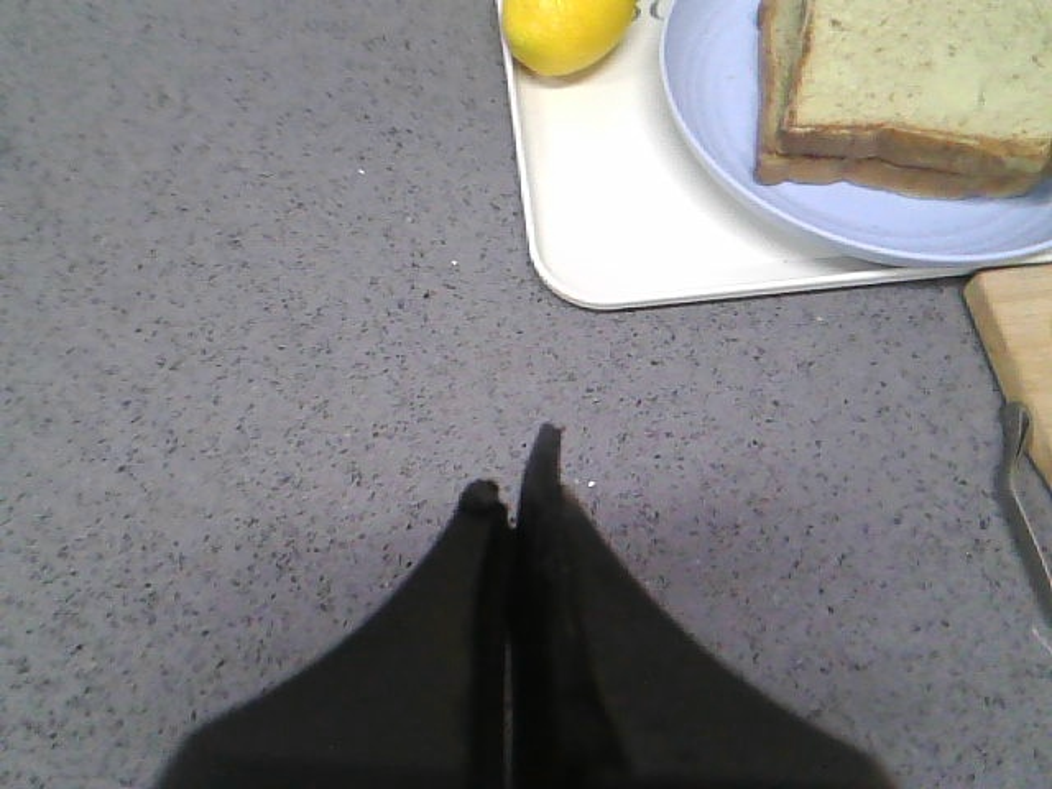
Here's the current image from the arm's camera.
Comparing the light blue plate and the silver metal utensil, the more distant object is the light blue plate.
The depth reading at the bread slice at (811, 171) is 37.0 cm.
